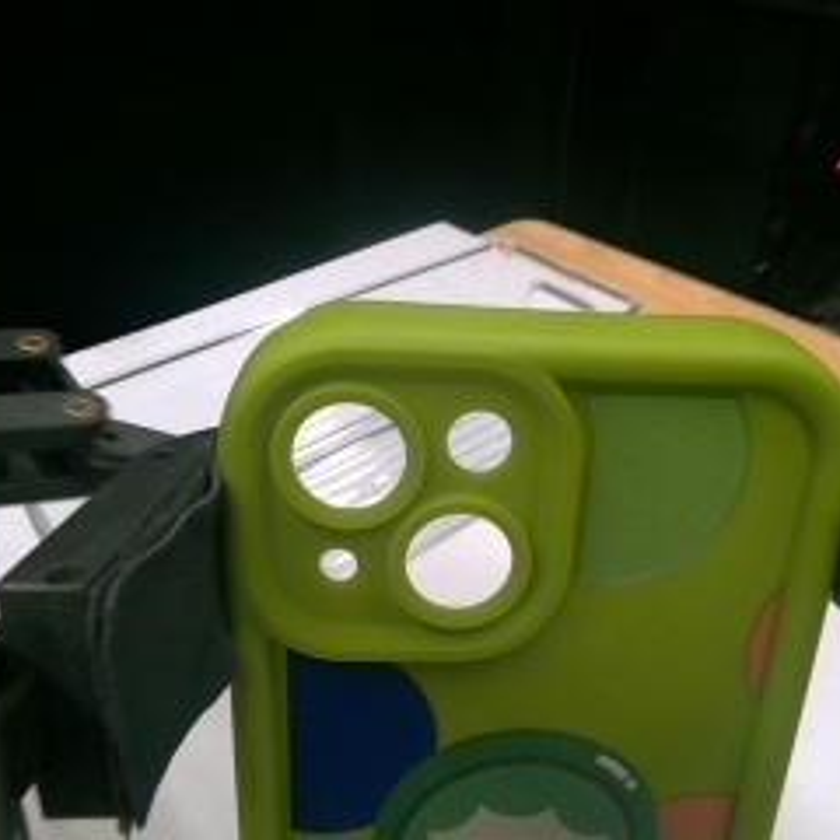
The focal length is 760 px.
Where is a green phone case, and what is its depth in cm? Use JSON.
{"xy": [537, 488], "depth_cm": 8.3}
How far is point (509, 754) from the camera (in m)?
0.093
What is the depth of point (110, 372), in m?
0.423
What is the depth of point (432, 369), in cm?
8.1
